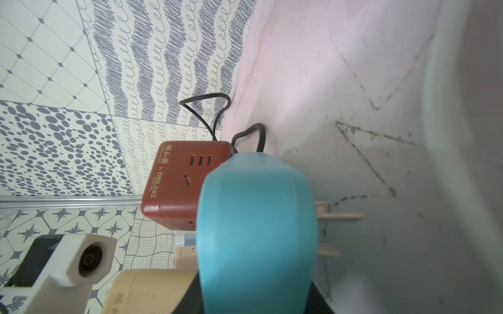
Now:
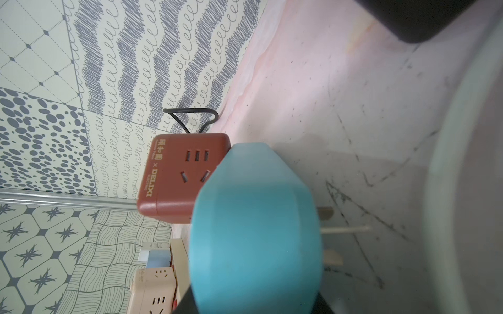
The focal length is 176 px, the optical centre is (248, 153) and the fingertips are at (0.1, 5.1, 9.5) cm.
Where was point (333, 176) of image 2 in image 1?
[342, 114]
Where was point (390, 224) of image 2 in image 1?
[398, 136]
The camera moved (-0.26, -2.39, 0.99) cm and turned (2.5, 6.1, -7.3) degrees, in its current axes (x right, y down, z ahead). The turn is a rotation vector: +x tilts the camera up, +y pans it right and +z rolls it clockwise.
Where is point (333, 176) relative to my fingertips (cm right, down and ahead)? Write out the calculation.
Same point in image 1: (342, 114)
Lens distortion: small, but non-square pixels can throw off triangulation
Depth by eye ≈ 10.4 cm
Right of the camera = (x - centre x) × depth / focal length = (333 - 248) × 10.4 / 176 = 5.0 cm
Down from the camera = (y - centre y) × depth / focal length = (176 - 153) × 10.4 / 176 = 1.4 cm
Offset = (right, down, depth) - fingertips = (5.0, 1.4, 10.4) - (0.1, 5.1, 9.5) = (4.9, -3.7, 0.9) cm
Between the fingers? no
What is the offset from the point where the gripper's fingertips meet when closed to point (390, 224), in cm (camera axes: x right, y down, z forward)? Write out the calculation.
Same point in image 1: (398, 136)
Lens distortion: small, but non-square pixels can throw off triangulation
Depth by eye ≈ 7.6 cm
Right of the camera ≈ 6.1 cm
Down from the camera ≈ 2.8 cm
Offset = (right, down, depth) - fingertips = (6.1, 2.8, 7.6) - (0.1, 5.1, 9.5) = (6.0, -2.3, -1.9) cm
Between the fingers? no
